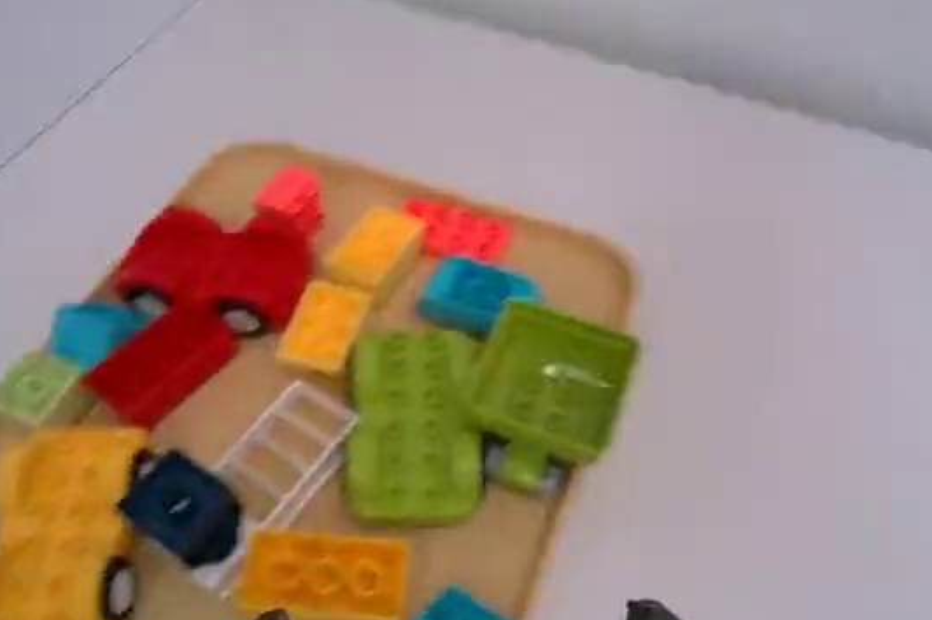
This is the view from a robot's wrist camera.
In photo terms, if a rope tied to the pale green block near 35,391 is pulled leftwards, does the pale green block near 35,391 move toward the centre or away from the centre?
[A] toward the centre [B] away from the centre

B

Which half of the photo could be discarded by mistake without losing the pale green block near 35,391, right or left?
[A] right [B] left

A

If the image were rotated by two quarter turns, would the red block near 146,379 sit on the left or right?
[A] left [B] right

B

